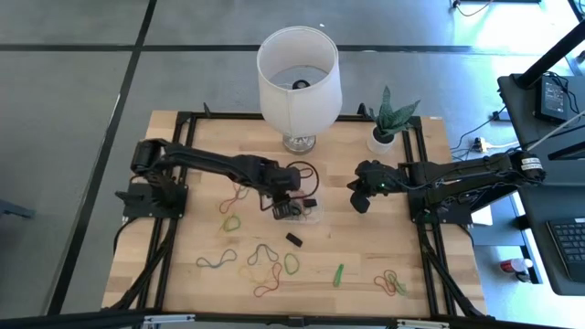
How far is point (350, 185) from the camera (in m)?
0.950
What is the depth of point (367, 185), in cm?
87.3
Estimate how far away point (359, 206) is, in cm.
85.6
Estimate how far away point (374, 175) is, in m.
0.785
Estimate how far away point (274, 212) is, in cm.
85.0
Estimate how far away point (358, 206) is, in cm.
85.8
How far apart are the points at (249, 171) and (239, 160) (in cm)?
3.7
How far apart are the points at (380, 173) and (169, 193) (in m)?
0.634
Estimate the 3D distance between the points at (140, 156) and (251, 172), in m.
0.261
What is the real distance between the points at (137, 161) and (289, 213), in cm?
41.3
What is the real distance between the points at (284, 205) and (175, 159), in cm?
33.2
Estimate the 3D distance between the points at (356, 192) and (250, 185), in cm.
32.6
